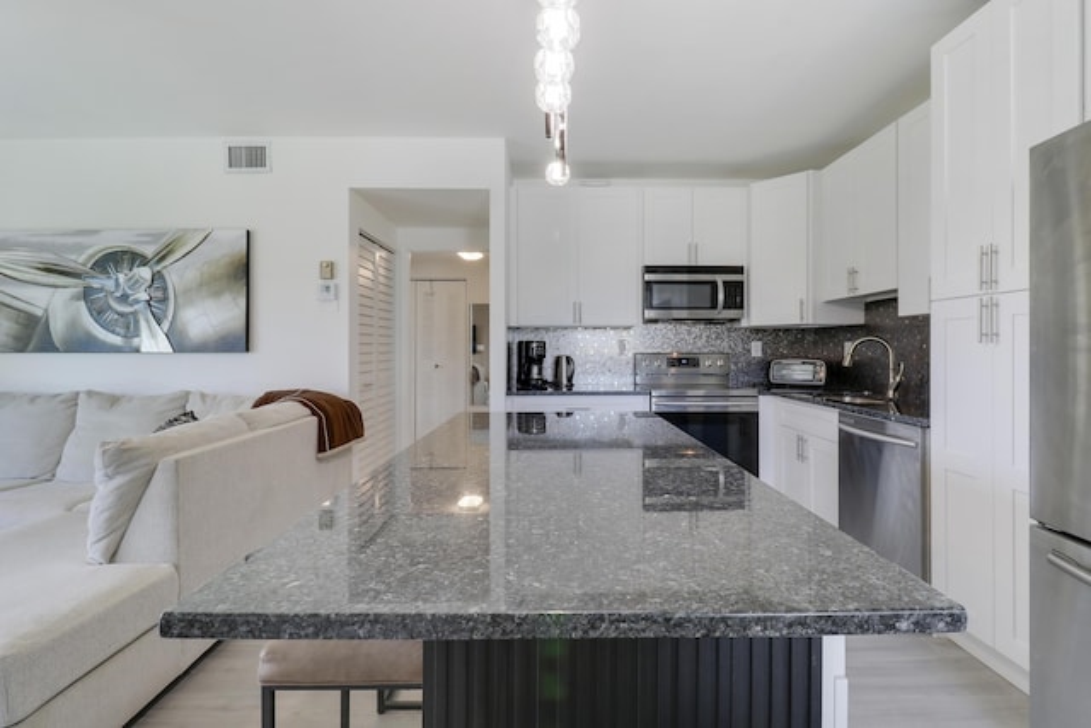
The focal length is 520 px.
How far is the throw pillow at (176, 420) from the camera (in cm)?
278.7
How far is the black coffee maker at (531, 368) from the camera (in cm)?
394.1
